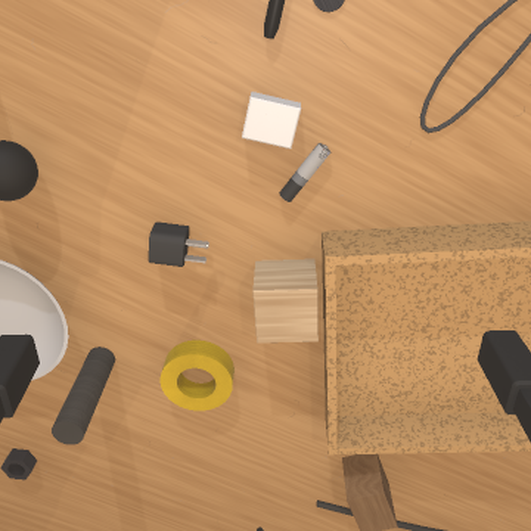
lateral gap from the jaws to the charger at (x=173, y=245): left 5.7 centimeters
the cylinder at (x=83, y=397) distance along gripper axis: 21.8 centimeters
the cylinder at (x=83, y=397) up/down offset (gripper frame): down 22.1 centimeters
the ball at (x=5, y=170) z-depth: 35.3 centimeters
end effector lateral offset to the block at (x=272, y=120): right 1.0 centimeters
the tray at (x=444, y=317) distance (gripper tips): 35.1 centimeters
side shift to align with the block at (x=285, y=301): right 2.1 centimeters
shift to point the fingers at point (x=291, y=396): right 3.1 centimeters and down 26.8 centimeters
